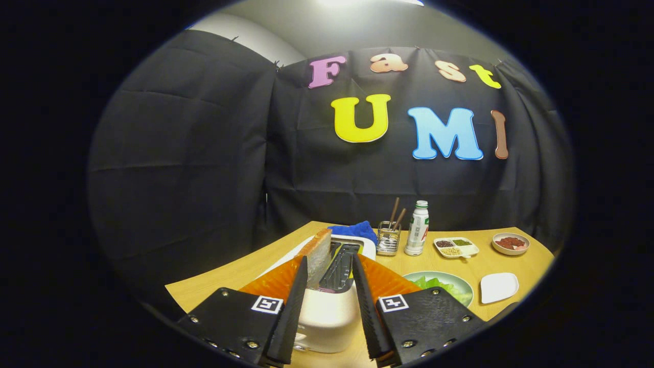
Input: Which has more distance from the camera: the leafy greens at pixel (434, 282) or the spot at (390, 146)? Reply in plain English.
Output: The spot at (390, 146) sits farther back.
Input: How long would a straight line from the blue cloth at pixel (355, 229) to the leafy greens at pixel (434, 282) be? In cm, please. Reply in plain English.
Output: Approximately 35.2 cm.
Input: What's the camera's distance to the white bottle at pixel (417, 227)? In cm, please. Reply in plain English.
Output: 46.2 cm or so.
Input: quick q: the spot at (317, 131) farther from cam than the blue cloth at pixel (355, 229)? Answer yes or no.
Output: yes
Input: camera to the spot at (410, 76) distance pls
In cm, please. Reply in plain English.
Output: The depth is 62.9 cm.
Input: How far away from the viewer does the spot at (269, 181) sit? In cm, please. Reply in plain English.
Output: Around 102.5 cm.
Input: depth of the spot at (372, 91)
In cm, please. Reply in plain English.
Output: Approximately 72.9 cm.
